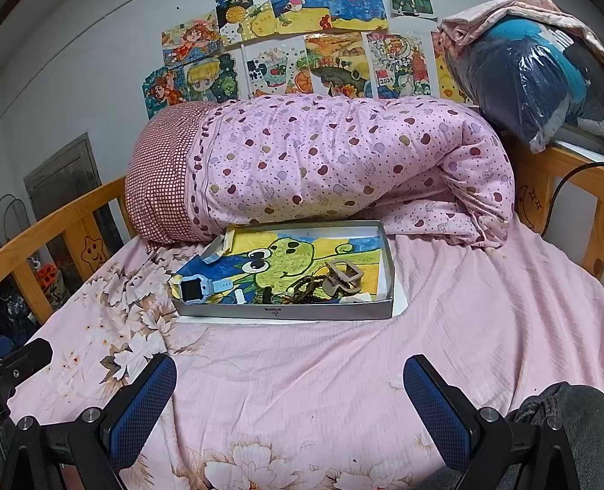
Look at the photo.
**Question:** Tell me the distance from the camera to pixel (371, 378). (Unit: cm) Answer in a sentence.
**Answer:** Its depth is about 26.5 cm.

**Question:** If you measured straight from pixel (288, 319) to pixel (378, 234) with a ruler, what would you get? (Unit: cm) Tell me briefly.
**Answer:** Roughly 27.2 cm in a straight line.

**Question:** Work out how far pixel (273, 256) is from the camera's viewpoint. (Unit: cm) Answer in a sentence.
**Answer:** It's 54.1 cm away.

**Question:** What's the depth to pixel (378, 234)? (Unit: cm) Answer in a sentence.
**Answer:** The camera is 54.3 cm from pixel (378, 234).

